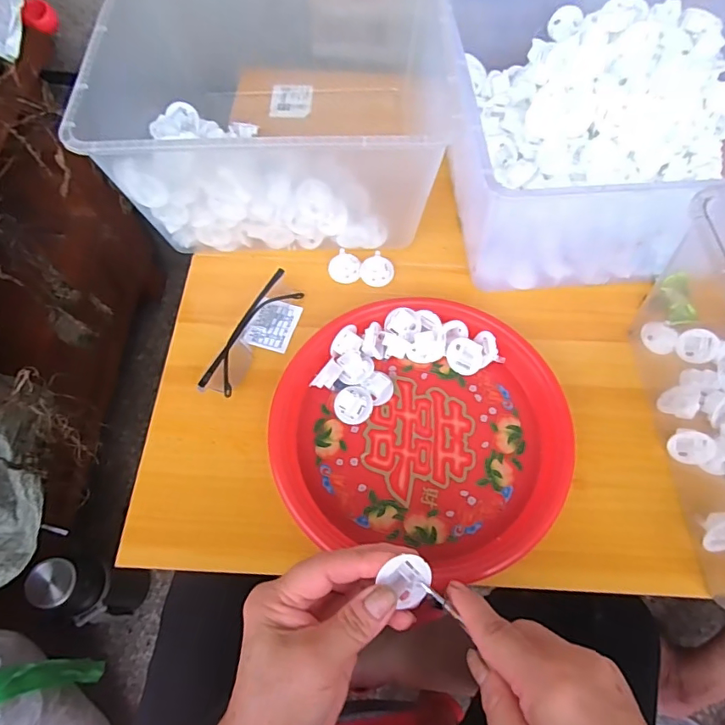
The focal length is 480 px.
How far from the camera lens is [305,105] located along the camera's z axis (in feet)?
1.99

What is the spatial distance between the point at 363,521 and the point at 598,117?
1.421 ft

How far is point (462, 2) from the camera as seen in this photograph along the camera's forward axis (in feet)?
1.97

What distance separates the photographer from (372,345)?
1.403ft

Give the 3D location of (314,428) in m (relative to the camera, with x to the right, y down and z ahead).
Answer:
(-0.040, 0.058, 0.405)

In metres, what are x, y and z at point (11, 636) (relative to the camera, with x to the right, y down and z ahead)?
(-0.394, 0.311, 0.527)

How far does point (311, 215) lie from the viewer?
451mm

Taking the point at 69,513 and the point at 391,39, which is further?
the point at 69,513

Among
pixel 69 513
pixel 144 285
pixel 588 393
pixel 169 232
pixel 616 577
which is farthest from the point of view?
pixel 144 285

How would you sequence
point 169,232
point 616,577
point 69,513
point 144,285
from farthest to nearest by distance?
point 144,285 → point 69,513 → point 169,232 → point 616,577

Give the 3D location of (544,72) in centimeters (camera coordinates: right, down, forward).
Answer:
(18.0, -28.1, 49.2)

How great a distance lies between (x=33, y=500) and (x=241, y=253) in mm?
371

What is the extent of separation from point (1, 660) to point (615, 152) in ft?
2.67

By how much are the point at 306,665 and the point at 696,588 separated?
0.31 meters

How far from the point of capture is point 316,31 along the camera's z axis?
662mm

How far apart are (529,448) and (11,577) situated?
0.59 m

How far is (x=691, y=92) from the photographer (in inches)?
18.21

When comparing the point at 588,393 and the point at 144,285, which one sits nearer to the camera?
the point at 588,393

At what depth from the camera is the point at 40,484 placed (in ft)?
1.80

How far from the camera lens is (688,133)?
1.530 feet

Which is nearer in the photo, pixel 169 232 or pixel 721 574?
pixel 721 574

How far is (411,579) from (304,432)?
0.17 meters

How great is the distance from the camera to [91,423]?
0.74 metres
